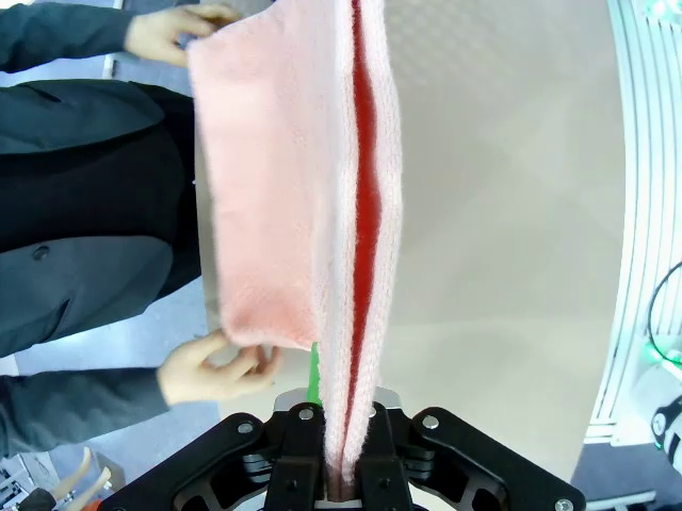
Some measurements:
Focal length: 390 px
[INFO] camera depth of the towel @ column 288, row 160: 45.4 cm.
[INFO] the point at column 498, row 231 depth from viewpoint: 44.7 cm.
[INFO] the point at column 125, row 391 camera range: 38.6 cm.
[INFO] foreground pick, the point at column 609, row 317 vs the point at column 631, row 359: The point at column 609, row 317.
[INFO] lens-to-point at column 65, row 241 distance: 35.4 cm.
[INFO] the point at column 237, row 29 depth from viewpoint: 41.4 cm.
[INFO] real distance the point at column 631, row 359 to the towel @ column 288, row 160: 68.4 cm.
